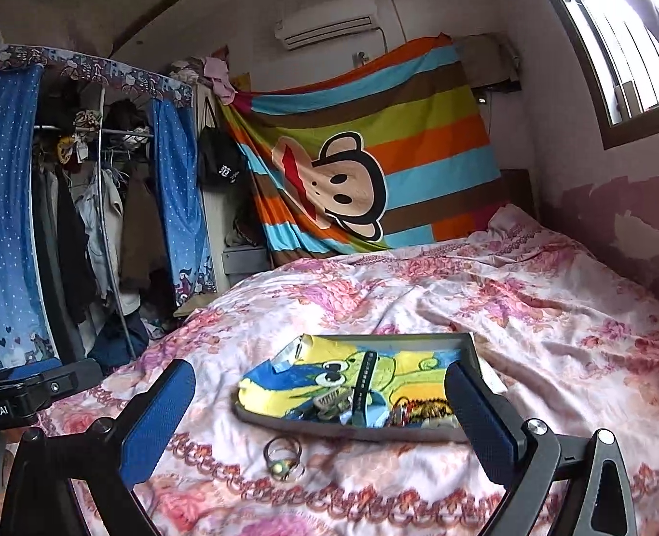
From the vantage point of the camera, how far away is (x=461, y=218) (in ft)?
5.253

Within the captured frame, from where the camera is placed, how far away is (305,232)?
1.593m

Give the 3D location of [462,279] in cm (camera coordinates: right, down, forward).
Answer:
(48.4, 4.0, 99.9)

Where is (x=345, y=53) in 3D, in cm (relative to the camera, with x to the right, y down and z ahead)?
(13.9, -161.7, 180.5)

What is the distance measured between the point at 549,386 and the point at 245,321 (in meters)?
0.638

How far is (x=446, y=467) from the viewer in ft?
0.846

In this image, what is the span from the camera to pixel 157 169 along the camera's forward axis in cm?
119.5

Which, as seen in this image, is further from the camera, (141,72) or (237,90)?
(237,90)

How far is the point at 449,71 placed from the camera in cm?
147.5

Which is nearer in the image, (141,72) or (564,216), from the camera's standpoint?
(141,72)

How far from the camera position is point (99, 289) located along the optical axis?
103.9 cm

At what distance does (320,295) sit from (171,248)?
78.7 cm

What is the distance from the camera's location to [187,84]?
4.519 ft

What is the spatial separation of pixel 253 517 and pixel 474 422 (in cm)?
28.2

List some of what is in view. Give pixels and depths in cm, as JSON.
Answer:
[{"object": "shallow grey tray", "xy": [467, 345], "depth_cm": 47.9}, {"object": "pale bead", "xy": [277, 468], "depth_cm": 31.2}]

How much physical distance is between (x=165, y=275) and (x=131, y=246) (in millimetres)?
265

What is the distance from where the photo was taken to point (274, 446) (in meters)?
0.361

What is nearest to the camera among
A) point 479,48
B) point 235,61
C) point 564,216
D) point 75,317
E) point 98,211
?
point 75,317
